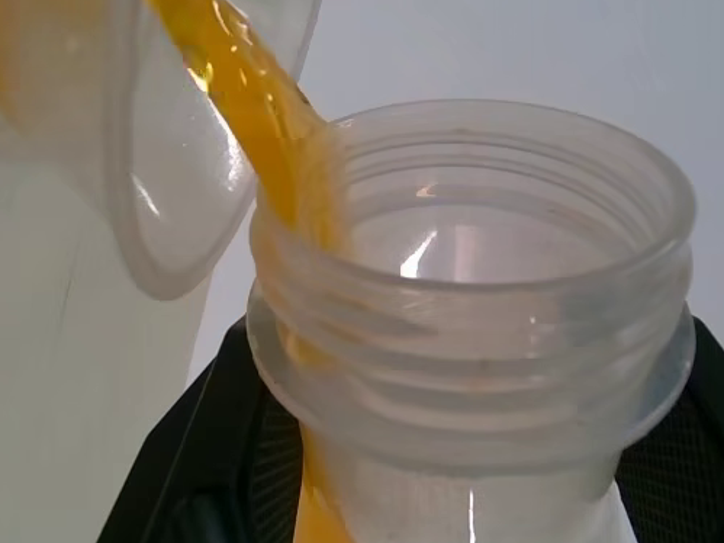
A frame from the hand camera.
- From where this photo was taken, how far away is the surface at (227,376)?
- The surface at (227,376) sits about 71 mm away.
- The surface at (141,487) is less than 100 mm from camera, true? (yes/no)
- yes
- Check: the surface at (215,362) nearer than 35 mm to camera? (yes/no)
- no
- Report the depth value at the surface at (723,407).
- The camera is 66 mm from the surface at (723,407).
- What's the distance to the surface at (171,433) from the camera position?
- 66 mm or so.
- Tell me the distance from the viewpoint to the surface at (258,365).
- That's 72 mm.
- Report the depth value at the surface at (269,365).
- 72 mm or so.
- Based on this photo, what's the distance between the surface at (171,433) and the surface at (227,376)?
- Somewhere around 9 mm.
